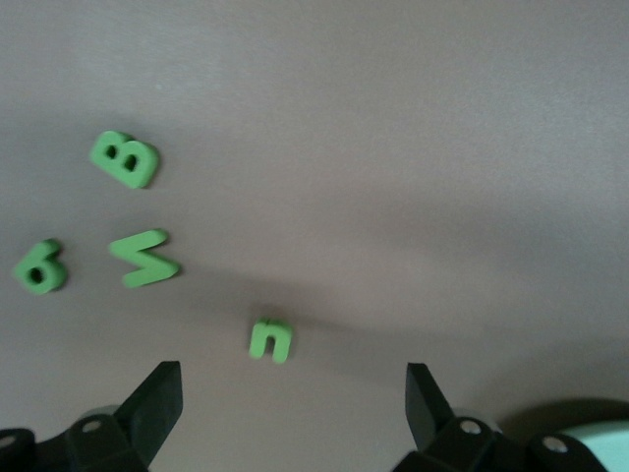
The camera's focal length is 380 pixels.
L/R of the green letter at column 40, row 272 w.r.t. gripper - Left
